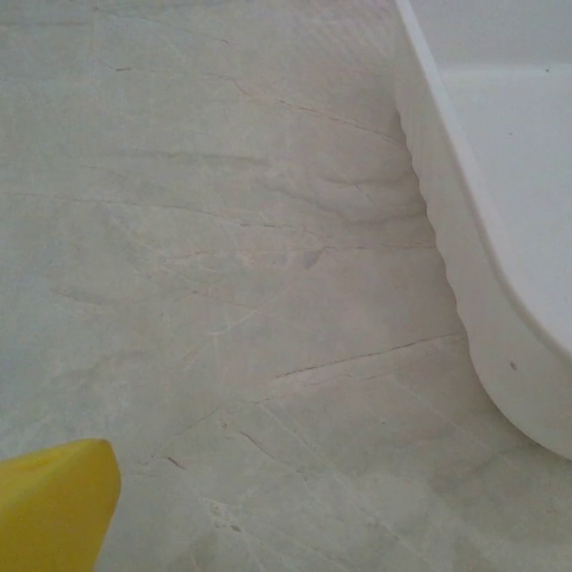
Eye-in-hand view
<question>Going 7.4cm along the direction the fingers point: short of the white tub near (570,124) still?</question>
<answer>yes</answer>
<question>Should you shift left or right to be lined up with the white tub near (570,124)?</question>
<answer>right</answer>
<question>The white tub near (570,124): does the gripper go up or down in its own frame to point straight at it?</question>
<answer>up</answer>
